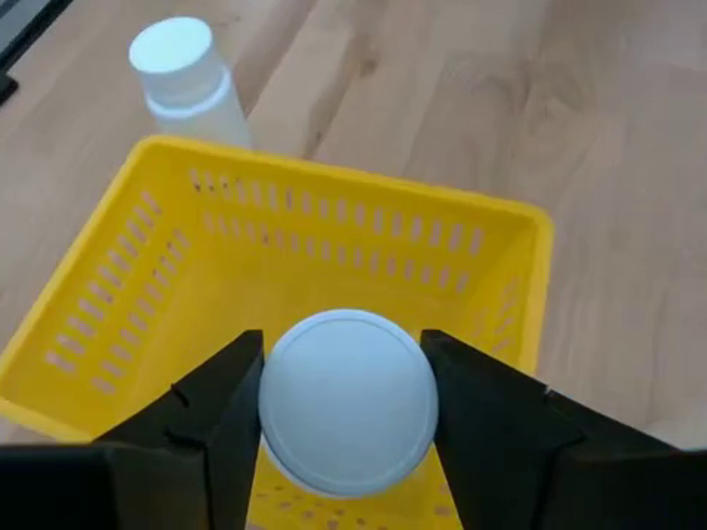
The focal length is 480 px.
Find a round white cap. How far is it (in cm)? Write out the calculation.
Position in the image: (348, 399)
Opposite edges: (348, 309), (348, 496)
Size in the image = 496 − 309 = 187 px
Actual size ≈ 3.7 cm
Depth = focal length × actual size / size in the image = 480 × 3.7 / 187 = 9.5 cm
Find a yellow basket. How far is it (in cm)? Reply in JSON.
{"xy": [237, 240], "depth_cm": 21.7}
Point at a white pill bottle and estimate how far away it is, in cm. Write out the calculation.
Position in the image: (192, 97)
Opposite edges: (147, 106), (229, 74)
Size in the image = √((229 − 147)² + (106 − 74)²) = 88 px
Actual size ≈ 3.9 cm
Depth = focal length × actual size / size in the image = 480 × 3.9 / 88 = 21.3 cm
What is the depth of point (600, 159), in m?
0.224
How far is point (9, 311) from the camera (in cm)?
22.8
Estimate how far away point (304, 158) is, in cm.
24.9
